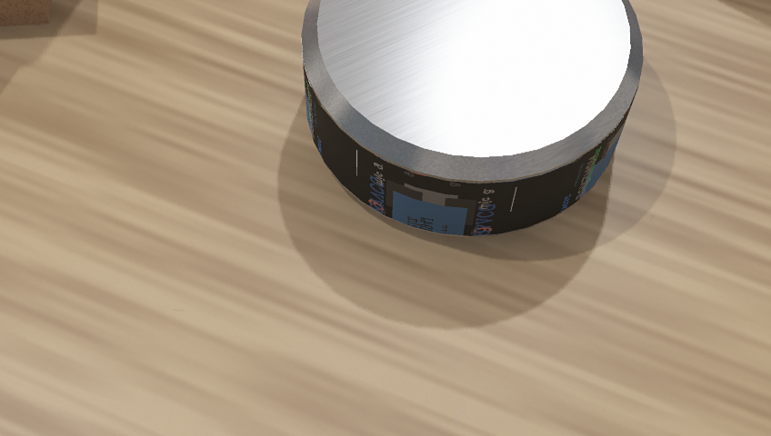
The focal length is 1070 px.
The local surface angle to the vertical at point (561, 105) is 90°.
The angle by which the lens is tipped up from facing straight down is 30°.
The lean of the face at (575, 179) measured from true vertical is 0°.
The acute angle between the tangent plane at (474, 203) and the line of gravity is 0°.
